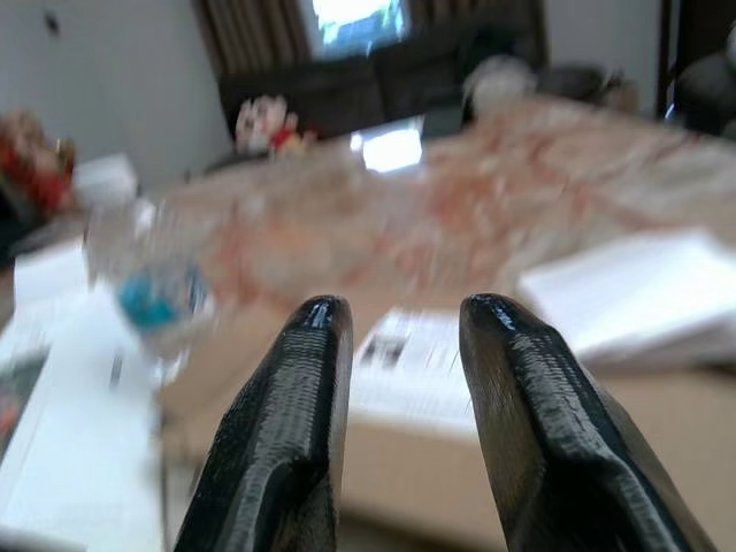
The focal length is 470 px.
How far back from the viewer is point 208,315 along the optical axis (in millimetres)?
308

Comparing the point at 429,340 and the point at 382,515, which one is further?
the point at 429,340

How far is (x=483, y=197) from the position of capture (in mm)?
475

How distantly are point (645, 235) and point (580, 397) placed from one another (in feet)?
1.060

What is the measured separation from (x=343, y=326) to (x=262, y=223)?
0.513 m

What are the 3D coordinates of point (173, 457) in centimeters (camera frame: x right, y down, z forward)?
(-10.1, 9.3, 23.6)

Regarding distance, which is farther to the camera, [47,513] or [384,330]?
[384,330]

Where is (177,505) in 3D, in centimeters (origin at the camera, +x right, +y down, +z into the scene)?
(-8.9, 10.6, 21.2)

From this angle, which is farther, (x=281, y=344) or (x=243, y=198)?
(x=243, y=198)

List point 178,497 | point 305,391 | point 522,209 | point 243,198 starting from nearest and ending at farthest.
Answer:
point 305,391 < point 178,497 < point 522,209 < point 243,198

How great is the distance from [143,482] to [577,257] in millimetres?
295

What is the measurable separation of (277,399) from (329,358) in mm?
11

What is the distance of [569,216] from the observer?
390 mm

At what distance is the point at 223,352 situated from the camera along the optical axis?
29.8 centimetres

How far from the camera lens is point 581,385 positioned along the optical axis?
0.063m

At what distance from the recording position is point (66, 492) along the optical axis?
0.199m

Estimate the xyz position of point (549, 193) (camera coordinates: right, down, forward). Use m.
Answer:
(0.168, -0.076, 0.445)

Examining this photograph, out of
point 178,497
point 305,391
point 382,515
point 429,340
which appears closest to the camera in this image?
point 305,391

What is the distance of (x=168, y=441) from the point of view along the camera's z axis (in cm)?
24.1

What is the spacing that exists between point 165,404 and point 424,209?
0.311 metres

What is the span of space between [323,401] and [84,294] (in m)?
0.409

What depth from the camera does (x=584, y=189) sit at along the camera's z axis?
1.422ft

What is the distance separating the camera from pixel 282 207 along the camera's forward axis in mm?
618
